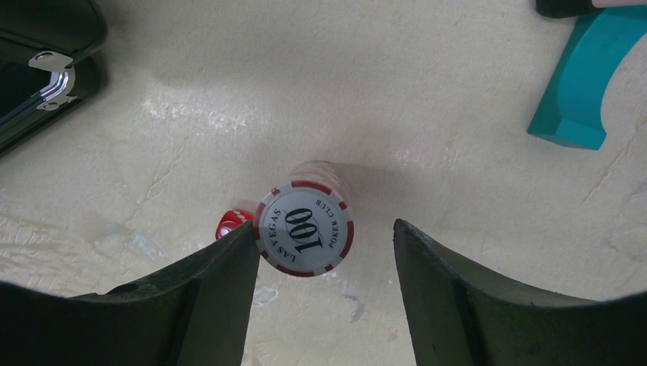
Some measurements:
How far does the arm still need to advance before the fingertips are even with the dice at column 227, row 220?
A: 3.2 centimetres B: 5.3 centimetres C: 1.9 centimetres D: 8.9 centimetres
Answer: A
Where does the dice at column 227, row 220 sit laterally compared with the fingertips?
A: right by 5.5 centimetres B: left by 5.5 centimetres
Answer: B
